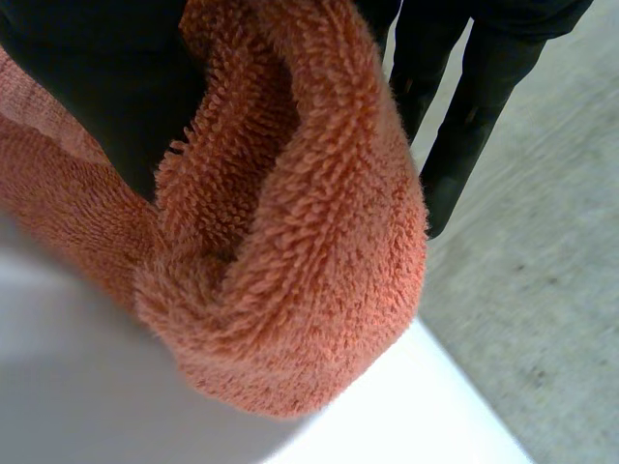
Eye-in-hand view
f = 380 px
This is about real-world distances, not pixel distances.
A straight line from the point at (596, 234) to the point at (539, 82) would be 9.0 inches long.
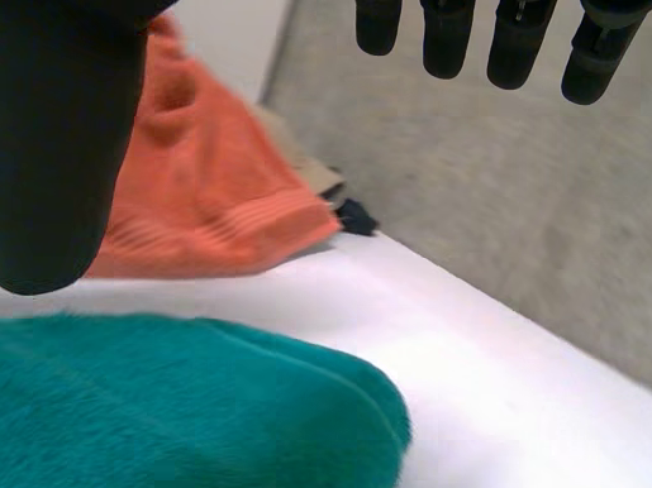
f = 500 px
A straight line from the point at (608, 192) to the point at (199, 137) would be 18.6 inches long.
